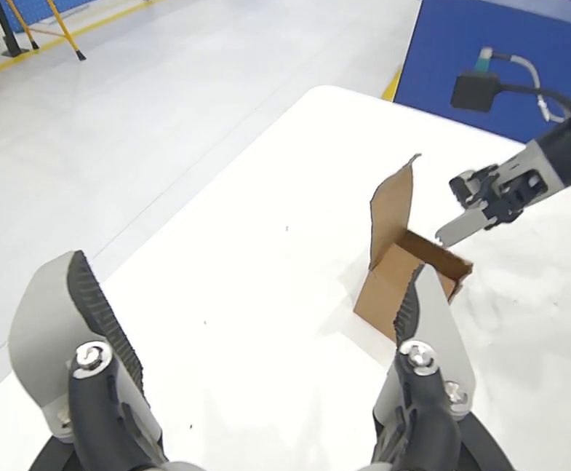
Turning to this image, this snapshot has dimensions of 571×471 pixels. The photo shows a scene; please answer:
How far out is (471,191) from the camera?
39.1cm

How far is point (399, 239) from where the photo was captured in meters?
0.382

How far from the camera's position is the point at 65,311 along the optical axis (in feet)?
0.250

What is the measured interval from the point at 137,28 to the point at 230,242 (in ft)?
10.059

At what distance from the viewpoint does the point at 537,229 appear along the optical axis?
0.524 m

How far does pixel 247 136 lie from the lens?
1864 millimetres

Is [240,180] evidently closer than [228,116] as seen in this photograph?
Yes

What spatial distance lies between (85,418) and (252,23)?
11.231 ft

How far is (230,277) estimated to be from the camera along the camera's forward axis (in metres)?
0.429

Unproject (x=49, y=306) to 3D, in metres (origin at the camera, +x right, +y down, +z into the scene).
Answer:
(-0.055, 0.016, 0.077)

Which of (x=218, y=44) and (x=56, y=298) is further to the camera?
(x=218, y=44)

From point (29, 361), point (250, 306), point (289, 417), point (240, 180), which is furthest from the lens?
point (240, 180)

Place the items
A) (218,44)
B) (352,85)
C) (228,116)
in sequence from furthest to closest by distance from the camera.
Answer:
1. (218,44)
2. (352,85)
3. (228,116)

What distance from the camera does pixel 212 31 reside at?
9.230 feet

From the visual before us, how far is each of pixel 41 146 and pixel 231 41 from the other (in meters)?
1.631

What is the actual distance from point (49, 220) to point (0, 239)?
187 mm

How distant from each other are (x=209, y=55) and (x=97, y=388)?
9.211 feet

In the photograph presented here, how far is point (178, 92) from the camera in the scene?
2138 mm

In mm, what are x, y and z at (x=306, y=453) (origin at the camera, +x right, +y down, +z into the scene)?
(19, 197, 297)

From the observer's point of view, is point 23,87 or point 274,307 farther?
point 23,87

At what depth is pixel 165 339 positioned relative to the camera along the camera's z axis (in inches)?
14.39

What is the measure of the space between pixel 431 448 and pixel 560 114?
4.030 ft

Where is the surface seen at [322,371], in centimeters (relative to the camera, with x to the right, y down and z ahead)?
(3.9, 14.2, 35.3)
